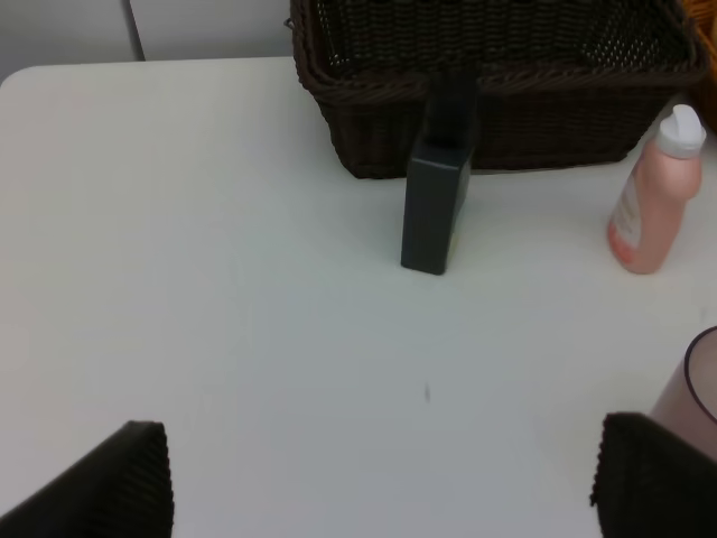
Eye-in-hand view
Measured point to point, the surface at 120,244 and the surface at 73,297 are 53 mm apart.
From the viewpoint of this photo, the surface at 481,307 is 468 mm away.
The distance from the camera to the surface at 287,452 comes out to 398 mm.
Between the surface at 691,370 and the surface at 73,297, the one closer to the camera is the surface at 691,370.
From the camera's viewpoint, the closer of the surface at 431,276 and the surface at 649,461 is the surface at 649,461.
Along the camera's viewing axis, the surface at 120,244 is 501 mm out.
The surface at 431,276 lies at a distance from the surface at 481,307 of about 42 mm.
